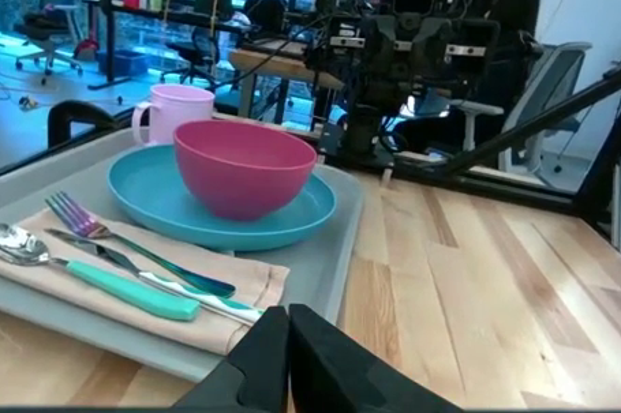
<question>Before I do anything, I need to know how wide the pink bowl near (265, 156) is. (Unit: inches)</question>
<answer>roughly 5.0 in</answer>
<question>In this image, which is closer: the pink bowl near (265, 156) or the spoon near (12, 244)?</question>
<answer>The spoon is closer.</answer>
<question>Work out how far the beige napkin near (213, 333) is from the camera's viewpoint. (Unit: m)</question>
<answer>It's about 0.311 m away.</answer>
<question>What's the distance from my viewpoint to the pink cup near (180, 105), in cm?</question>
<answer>60.5 cm from the camera.</answer>
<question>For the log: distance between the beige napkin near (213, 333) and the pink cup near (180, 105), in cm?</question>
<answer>It comes to 39.6 cm.</answer>
